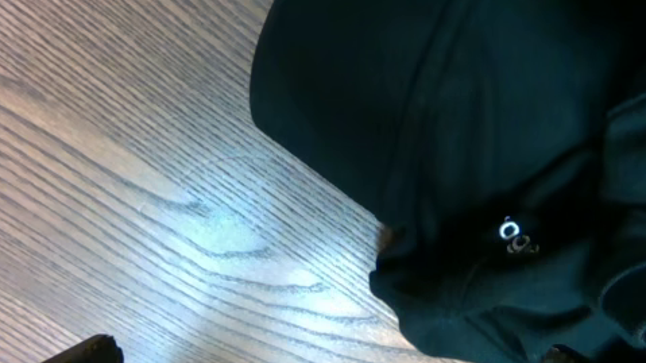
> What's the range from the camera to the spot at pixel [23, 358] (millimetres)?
258 mm.
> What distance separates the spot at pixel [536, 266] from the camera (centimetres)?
15.7 cm.
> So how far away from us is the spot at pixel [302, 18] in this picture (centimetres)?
16.1 cm.
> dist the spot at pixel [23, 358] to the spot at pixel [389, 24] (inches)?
11.0 in.
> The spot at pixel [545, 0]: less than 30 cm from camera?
Yes.
